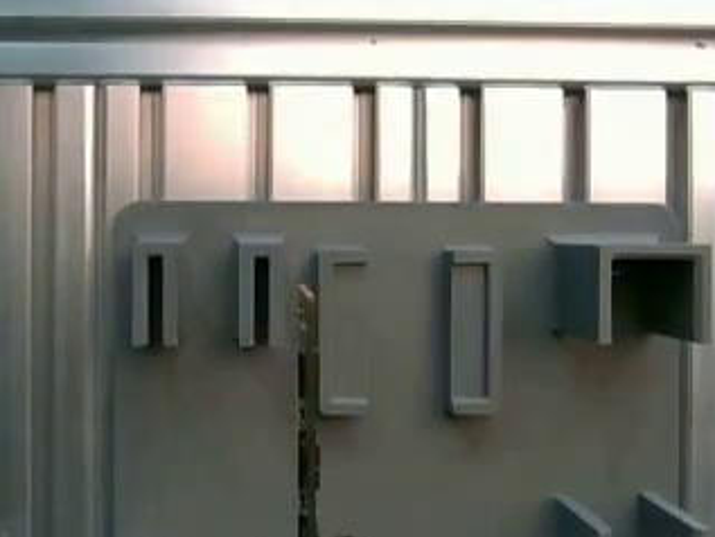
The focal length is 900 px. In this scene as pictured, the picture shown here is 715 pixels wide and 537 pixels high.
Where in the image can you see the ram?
[305,373]

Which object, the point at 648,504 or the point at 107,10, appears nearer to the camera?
the point at 107,10

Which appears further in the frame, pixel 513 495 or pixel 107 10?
pixel 513 495

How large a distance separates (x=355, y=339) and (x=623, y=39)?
0.154 meters

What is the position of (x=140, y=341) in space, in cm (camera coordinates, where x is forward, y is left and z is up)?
(29.5, 7.3, -2.4)

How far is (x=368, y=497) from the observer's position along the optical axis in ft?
1.093

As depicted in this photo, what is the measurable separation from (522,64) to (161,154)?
140mm

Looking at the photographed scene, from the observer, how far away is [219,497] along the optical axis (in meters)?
0.326

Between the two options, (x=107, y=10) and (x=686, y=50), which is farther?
(x=686, y=50)

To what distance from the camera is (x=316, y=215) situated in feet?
1.068

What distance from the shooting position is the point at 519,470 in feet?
1.120

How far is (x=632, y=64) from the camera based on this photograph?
349mm

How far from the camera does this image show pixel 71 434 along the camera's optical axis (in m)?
0.321

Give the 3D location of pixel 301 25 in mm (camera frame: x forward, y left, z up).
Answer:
(330, 21, 91)

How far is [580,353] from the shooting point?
1.127 feet

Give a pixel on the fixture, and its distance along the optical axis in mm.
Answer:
(409, 481), 336 mm

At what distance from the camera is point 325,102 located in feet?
1.087

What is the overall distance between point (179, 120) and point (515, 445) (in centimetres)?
17.2

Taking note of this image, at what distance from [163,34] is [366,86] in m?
0.079
